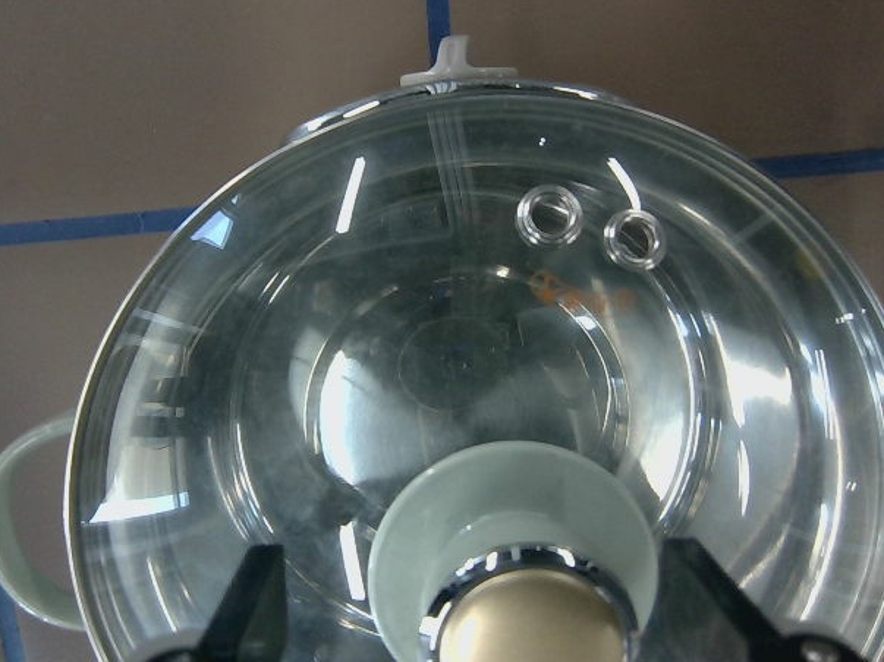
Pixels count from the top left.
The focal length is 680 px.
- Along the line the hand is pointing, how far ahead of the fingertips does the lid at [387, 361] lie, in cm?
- About 11.5 cm, forward only.
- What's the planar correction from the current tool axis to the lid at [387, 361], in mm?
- Move 25 mm left and 28 mm up.
